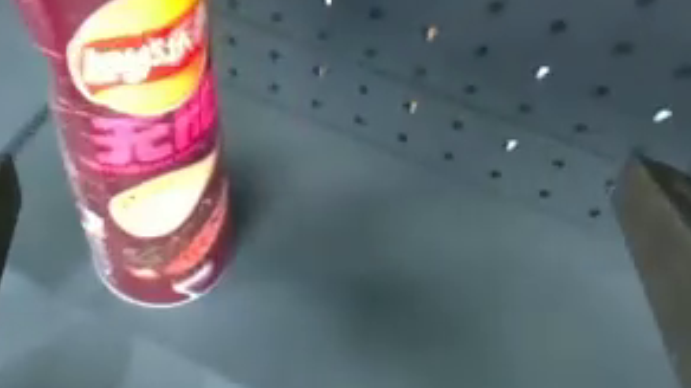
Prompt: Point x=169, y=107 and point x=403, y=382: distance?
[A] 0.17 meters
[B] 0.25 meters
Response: A

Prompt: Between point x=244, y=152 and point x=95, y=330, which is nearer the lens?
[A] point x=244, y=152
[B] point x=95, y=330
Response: B

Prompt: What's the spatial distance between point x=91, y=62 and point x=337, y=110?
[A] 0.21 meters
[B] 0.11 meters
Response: A

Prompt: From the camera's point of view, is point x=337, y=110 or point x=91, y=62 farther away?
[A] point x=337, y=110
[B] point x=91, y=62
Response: A

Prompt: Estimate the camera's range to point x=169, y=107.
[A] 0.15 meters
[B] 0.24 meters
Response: B

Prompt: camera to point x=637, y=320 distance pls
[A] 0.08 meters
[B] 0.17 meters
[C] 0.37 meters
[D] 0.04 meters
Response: C

